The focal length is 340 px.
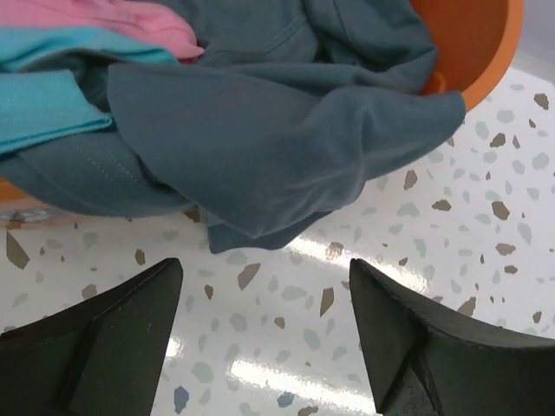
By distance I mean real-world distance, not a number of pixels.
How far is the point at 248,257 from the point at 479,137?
258 millimetres

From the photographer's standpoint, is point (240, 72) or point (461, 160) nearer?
point (240, 72)

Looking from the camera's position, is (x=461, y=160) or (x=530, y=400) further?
(x=461, y=160)

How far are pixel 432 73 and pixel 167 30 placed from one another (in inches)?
6.48

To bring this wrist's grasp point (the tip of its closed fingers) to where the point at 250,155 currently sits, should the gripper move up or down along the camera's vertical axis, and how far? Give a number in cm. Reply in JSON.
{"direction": "up", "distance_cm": 4.5}

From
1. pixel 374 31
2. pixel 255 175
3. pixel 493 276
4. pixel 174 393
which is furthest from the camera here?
pixel 493 276

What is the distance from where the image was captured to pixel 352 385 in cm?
29.7

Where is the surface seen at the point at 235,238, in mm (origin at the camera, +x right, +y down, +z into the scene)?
(-41, 24, 289)

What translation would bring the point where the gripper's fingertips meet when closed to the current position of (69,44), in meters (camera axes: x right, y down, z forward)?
(-0.102, -0.111, 0.025)

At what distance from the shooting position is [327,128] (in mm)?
127

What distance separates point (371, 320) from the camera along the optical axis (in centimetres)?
11.4

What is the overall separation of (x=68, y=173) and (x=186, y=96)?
0.169ft

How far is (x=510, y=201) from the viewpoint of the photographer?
1.090 ft

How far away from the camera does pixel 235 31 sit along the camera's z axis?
24.2cm

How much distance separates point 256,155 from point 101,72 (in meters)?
0.097

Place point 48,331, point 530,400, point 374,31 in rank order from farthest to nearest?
point 374,31 → point 48,331 → point 530,400

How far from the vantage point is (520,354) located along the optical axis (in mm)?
44

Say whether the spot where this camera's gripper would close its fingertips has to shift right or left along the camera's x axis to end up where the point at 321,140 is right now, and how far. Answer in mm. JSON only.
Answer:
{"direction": "right", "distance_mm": 22}

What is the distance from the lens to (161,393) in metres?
0.279

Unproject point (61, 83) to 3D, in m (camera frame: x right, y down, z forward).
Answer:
(-0.092, -0.053, 0.138)

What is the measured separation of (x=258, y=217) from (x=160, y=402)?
22.9 cm

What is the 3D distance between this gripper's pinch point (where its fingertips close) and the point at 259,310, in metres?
0.160

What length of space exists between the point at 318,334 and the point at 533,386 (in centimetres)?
26.5

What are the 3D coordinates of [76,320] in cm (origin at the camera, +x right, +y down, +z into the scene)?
(-5.0, 2.7, 8.2)

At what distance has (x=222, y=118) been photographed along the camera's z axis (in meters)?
0.130

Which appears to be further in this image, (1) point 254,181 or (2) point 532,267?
(2) point 532,267

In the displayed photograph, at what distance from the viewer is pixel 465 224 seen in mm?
324
